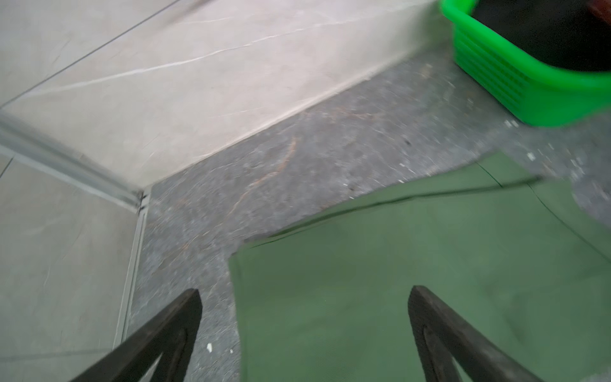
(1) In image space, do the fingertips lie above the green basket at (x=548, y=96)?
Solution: No.
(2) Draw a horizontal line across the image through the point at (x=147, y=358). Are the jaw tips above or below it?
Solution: Above.
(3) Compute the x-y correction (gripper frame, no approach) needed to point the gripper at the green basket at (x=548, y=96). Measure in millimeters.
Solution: Right: 263 mm; up: 61 mm.
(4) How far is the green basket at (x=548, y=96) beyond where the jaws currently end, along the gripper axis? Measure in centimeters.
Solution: About 18.2 cm.
